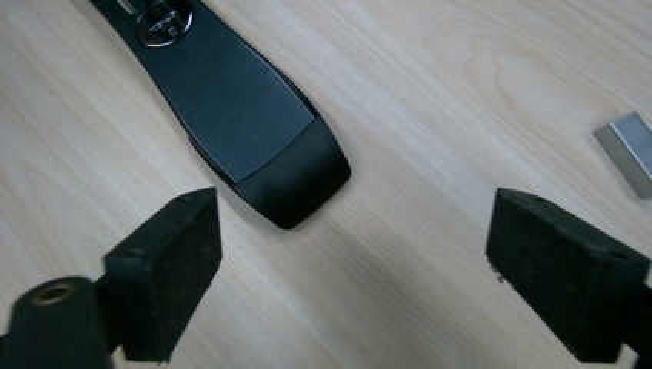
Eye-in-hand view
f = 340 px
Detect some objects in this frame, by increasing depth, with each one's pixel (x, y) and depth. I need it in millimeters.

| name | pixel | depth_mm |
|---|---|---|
| silver metal block | [628, 140] | 134 |
| black remote control | [245, 117] | 138 |

